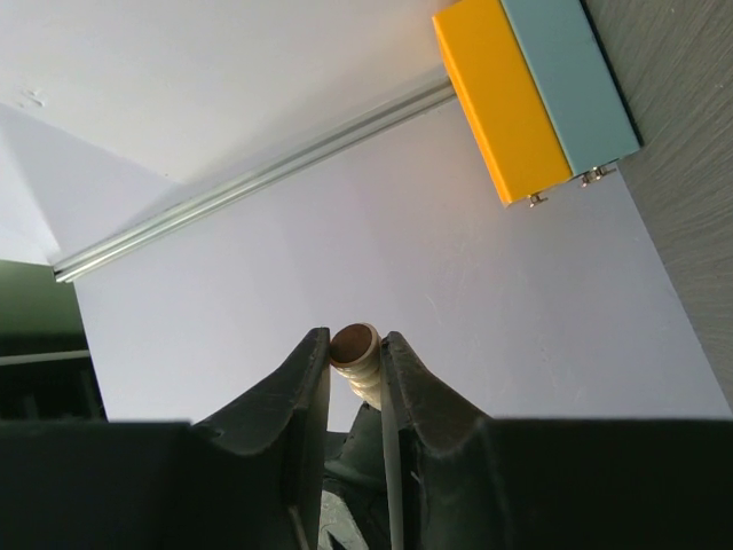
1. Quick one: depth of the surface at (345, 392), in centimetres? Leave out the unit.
78.1
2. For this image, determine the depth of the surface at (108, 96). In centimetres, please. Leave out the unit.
54.2
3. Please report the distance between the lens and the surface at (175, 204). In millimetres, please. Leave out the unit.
853
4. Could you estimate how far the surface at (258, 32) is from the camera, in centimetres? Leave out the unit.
52.5
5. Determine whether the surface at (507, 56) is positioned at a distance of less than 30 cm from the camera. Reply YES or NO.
NO
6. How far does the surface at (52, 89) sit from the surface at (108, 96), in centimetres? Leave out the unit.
5.5
